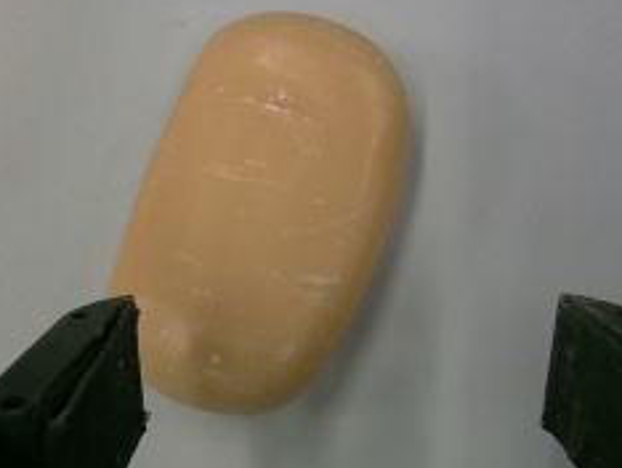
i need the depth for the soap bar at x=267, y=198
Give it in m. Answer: Maybe 0.129 metres.
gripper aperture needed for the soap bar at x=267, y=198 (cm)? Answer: 5.8 centimetres wide.
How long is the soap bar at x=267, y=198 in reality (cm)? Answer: About 9.2 centimetres, I think.
